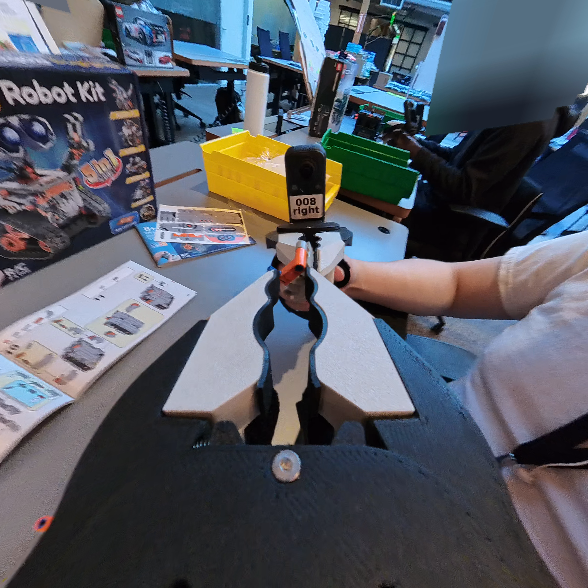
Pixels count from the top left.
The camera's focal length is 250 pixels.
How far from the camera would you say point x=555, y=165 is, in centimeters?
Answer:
112.5 centimeters
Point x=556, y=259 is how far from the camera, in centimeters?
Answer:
31.4 centimeters
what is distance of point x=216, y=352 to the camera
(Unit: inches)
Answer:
3.2 inches
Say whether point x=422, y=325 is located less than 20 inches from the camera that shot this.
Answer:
no
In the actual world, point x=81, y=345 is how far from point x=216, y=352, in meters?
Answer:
0.298 meters
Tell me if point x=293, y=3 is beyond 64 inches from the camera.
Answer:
no
